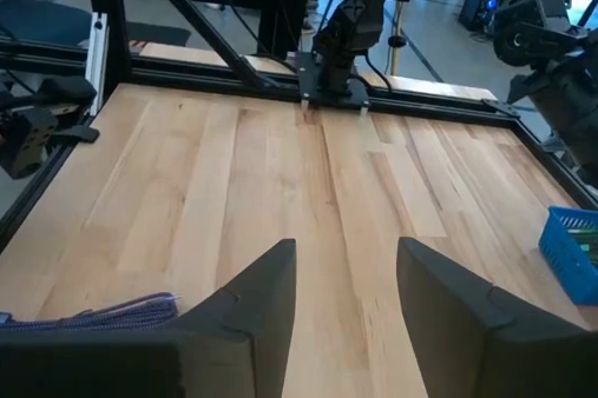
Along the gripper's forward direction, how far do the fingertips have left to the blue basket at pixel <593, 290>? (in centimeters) 24.1 centimeters
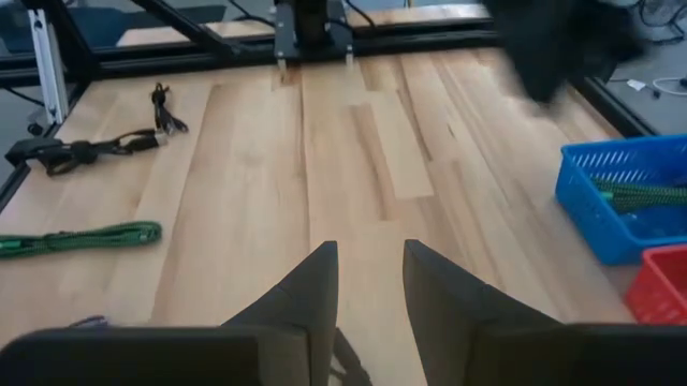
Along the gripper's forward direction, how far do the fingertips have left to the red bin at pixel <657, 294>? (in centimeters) 11.4 centimeters
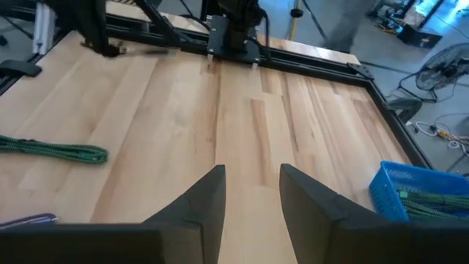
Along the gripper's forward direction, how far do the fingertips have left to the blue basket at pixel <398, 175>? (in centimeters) 23.0 centimeters
